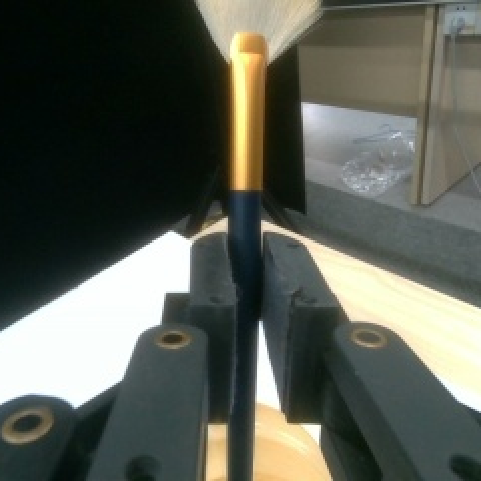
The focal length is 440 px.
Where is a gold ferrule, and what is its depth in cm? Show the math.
Position in the image: (247, 45)
Edges: (248, 35), (248, 189)
Size in pixels = 189 − 35 = 154 px
Real size ≈ 2.8 cm
Distance from the camera = focal length × real size / size in pixels = 440 × 2.8 / 154 = 8.0 cm
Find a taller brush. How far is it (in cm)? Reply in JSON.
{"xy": [277, 19], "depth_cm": 8.3}
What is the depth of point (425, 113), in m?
1.26
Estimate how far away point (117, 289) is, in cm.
40.6
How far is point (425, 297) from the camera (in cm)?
36.1
